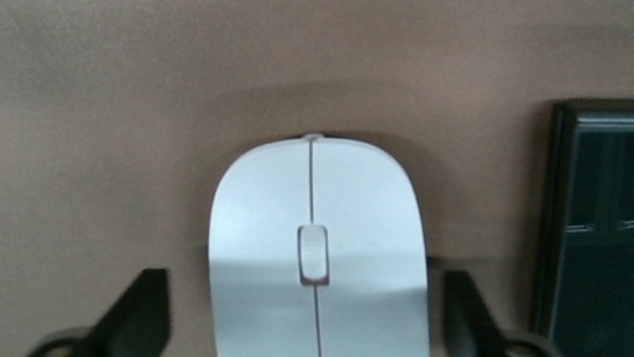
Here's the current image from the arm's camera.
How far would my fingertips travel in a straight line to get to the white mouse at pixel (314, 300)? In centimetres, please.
About 3.2 centimetres.

